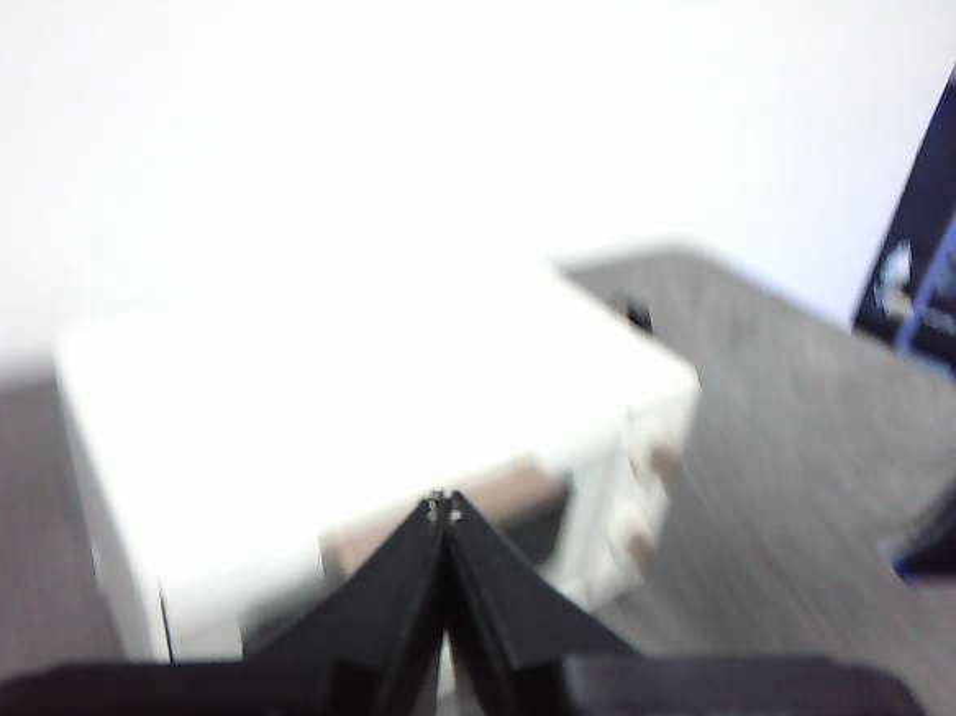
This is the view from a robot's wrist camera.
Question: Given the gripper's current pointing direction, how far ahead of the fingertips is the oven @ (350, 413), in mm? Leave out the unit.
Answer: 279

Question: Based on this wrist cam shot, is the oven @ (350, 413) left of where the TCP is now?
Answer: Yes

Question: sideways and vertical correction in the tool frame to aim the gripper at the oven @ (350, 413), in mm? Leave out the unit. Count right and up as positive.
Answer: -54, -101

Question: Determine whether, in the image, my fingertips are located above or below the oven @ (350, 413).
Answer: Below

